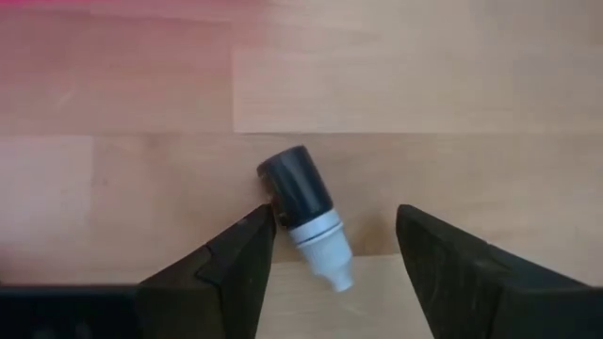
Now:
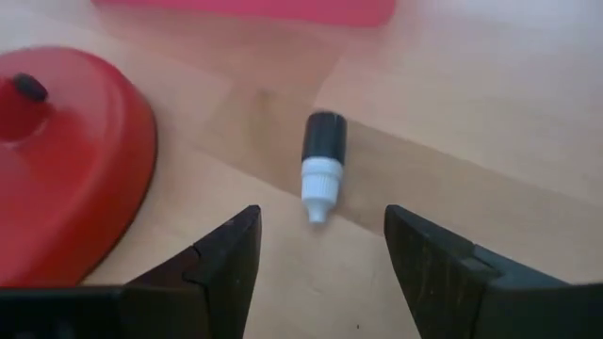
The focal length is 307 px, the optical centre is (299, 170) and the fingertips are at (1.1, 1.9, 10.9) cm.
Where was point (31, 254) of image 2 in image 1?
out of view
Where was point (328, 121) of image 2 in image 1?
[292, 164]
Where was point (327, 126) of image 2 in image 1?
[296, 172]
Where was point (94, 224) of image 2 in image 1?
out of view
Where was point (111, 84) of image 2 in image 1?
out of view
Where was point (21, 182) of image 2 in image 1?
out of view
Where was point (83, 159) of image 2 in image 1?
out of view
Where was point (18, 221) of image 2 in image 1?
out of view
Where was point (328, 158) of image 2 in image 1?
[323, 213]
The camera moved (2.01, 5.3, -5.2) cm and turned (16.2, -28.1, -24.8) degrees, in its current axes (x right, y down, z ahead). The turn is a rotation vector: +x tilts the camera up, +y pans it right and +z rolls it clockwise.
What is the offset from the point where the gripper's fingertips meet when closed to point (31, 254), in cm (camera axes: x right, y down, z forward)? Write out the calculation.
Same point in image 1: out of view, so can't triangulate
Depth: about 11.9 cm
Right of the camera = (x - centre x) * depth / focal length = (31 - 299) * 11.9 / 307 = -10.4 cm
Down from the camera = (y - centre y) * depth / focal length = (254 - 170) * 11.9 / 307 = 3.3 cm
From the fingertips = (right, down, depth) - fingertips = (-10.4, 3.3, 11.9) - (1.1, 1.9, 10.9) = (-11.5, 1.4, 1.0) cm
If I closed now, would that point be between the fingertips? no
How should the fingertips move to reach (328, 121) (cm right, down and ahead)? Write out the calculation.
Same point in image 1: (292, 164)
Lens distortion: small
Corrected for the turn = (292, 164) rotated by (-16.2, 28.1, 24.8) degrees = (435, 290)
Shift in y = 290 - 121 = 169 px
Pixels from centre = 290 - 170 = 120 px
Depth = (focal length * move down - pixels from centre * move ahead) / shift = (307 * 5.3 - 120 * (-5.2)) / 169 = (1627.1 - (-624)) / 169 = 2251.1 / 169 = 13.3 cm
Right of the camera = (x - centre x) * depth / focal length = (328 - 299) * 13.3 / 307 = 1.3 cm
Down from the camera = (y - centre y) * depth / focal length = (121 - 170) * 13.3 / 307 = -2.1 cm
From the fingertips = (right, down, depth) - fingertips = (1.3, -2.1, 13.3) - (1.1, 1.9, 10.9) = (0.2, -4.0, 2.4) cm
If I closed now, would that point be between the fingertips? no
